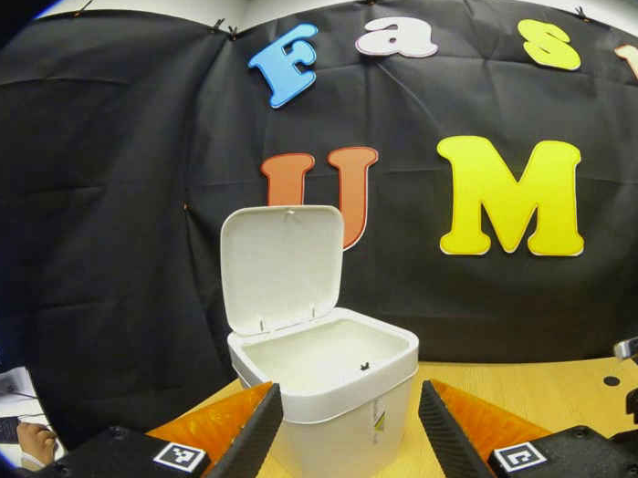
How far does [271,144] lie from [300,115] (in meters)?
0.121

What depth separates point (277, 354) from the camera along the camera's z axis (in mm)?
369

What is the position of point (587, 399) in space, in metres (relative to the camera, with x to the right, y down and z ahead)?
(0.591, 0.394, 0.339)

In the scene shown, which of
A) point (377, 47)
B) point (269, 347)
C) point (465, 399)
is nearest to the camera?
point (465, 399)

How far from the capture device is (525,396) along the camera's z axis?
1.374ft

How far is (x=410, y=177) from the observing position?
0.620m

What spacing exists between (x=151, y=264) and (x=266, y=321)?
0.558 metres

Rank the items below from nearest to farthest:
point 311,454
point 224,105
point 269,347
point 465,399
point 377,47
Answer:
point 465,399 → point 311,454 → point 269,347 → point 377,47 → point 224,105

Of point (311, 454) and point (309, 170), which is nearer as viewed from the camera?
point (311, 454)

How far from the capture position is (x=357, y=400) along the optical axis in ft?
0.797

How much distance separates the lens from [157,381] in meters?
0.729

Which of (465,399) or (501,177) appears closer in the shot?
(465,399)

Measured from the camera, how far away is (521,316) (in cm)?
53.6

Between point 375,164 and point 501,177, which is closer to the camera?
point 501,177

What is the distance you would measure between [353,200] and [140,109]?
0.725 metres

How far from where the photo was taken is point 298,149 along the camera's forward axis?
737 millimetres

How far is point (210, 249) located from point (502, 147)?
0.816 metres

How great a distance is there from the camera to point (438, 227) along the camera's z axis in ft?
1.973

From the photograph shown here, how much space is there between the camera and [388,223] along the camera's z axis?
0.651 m

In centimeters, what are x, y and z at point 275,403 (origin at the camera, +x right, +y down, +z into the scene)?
(-2.5, 9.1, 12.2)

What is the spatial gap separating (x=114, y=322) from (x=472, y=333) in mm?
982

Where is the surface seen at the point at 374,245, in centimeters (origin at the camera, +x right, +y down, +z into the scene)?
(12.9, 1.7, 66.7)

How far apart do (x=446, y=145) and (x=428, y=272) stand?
330 mm
